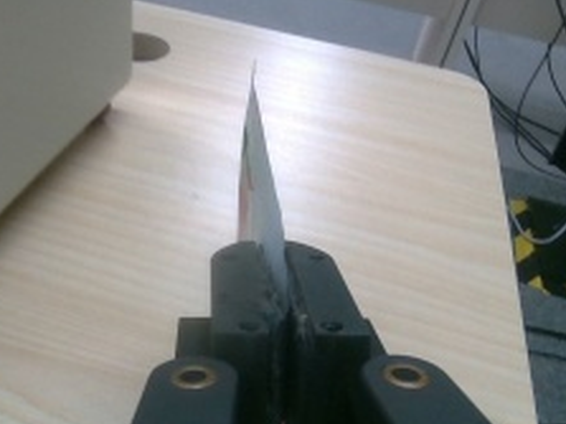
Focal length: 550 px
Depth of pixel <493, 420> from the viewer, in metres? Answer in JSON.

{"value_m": 0.205}

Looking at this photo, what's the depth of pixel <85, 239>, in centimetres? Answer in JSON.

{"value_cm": 23.2}

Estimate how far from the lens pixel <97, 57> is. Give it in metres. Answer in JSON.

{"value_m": 0.257}

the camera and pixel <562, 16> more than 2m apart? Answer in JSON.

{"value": false}

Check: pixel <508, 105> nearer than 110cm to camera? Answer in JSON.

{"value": false}

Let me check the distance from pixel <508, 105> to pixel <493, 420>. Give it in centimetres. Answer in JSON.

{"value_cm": 178.7}

